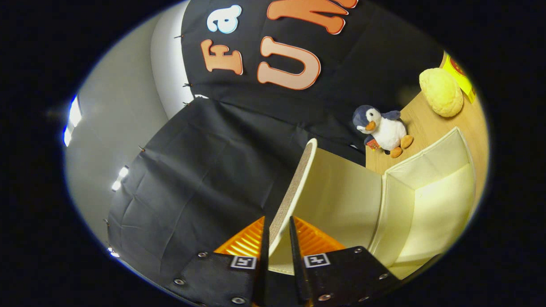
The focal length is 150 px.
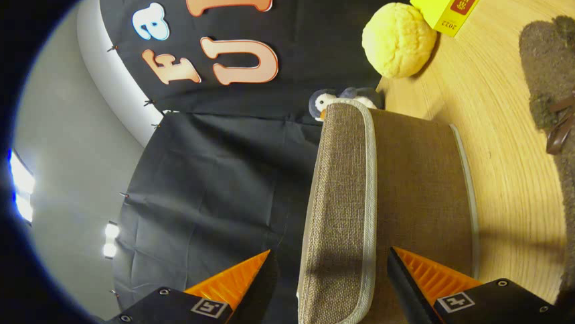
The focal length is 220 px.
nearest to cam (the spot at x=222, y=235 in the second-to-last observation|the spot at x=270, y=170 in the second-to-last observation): spot at x=222, y=235 in the second-to-last observation
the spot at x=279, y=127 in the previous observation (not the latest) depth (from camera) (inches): 36.5
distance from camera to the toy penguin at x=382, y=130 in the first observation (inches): 14.7
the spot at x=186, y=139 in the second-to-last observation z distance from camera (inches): 33.0
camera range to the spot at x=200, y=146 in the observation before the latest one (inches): 32.6
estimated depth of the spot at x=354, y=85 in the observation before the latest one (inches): 20.2
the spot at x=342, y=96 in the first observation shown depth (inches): 23.8
